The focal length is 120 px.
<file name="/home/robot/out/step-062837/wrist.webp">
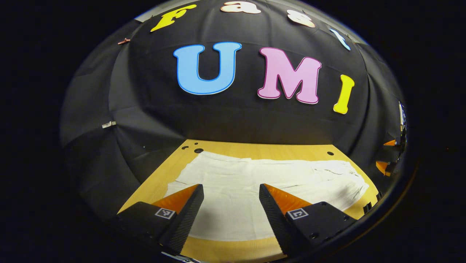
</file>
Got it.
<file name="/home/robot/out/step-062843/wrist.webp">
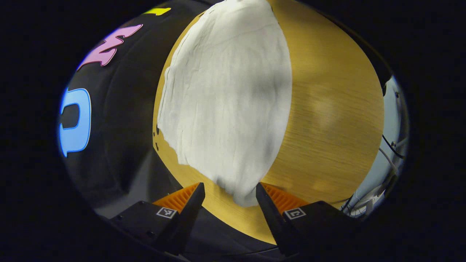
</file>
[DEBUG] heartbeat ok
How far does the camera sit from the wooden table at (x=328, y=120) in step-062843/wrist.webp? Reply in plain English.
I'd say 8.1 centimeters.
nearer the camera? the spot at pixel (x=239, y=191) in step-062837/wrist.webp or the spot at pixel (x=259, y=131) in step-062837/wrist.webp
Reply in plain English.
The spot at pixel (x=239, y=191) in step-062837/wrist.webp is in front.
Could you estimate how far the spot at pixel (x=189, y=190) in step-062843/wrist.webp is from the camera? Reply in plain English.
That's 11.3 centimeters.
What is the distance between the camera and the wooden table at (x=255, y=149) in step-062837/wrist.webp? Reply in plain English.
It's about 67.2 centimeters away.
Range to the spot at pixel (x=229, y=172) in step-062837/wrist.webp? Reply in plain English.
It's roughly 46.9 centimeters from the lens.
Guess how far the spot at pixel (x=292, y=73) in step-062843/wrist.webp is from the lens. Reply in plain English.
Its depth is about 9.9 centimeters.
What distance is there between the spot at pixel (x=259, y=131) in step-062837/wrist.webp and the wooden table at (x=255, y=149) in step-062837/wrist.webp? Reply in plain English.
Estimated: 12.2 centimeters.
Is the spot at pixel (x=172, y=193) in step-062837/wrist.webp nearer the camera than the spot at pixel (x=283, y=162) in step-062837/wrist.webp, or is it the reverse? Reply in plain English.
The spot at pixel (x=172, y=193) in step-062837/wrist.webp is closer to the camera.
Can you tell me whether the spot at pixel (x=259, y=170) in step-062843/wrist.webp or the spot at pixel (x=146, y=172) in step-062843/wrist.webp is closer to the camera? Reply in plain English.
The spot at pixel (x=259, y=170) in step-062843/wrist.webp sits closer.
